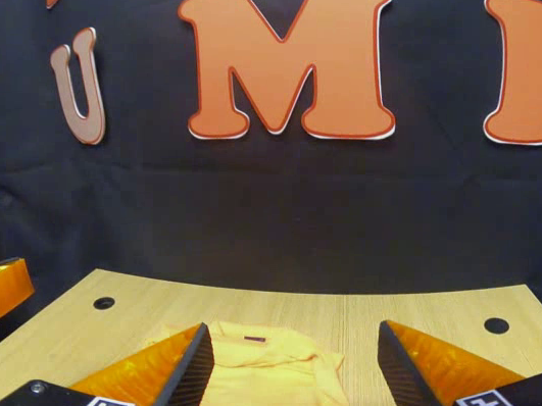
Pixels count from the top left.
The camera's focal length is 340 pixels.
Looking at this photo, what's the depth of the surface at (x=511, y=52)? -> 0.352 metres.
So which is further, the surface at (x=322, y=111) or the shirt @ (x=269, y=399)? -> The surface at (x=322, y=111).
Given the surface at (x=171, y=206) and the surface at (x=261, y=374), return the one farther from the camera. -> The surface at (x=171, y=206).
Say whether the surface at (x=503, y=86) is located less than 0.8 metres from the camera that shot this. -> Yes.
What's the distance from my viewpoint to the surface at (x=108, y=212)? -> 0.692 metres.
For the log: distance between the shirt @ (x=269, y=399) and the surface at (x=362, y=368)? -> 0.151 metres.
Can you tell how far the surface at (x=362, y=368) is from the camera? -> 0.423 metres.
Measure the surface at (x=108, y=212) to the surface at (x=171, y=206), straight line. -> 0.189 metres.
